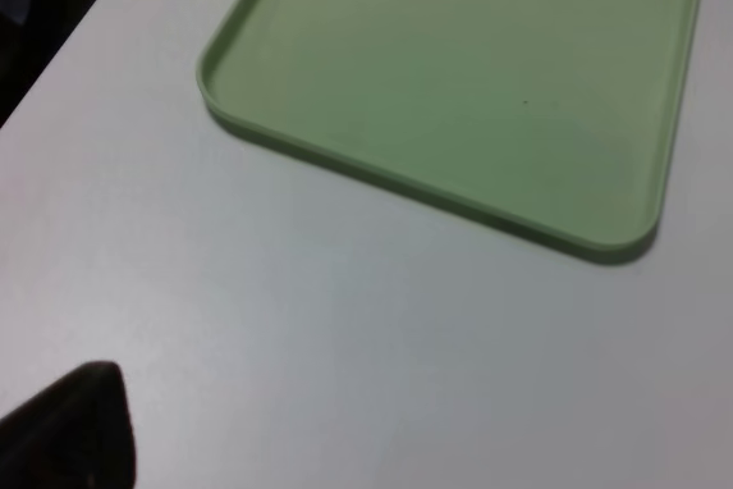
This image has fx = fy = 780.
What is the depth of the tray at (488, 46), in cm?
45.3
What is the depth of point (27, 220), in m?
0.377
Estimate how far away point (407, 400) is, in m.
0.353
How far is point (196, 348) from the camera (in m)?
0.354
